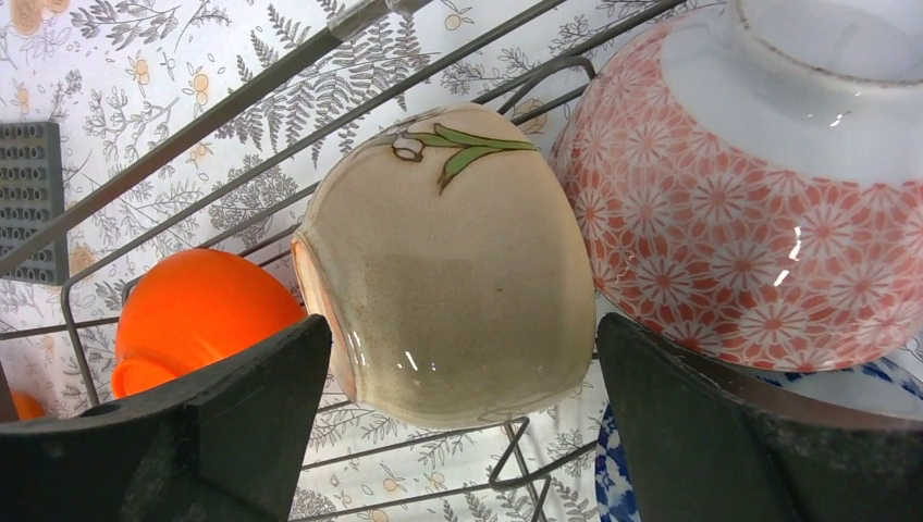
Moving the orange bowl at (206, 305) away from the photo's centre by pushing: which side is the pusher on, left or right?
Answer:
Right
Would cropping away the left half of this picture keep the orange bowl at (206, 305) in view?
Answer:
No
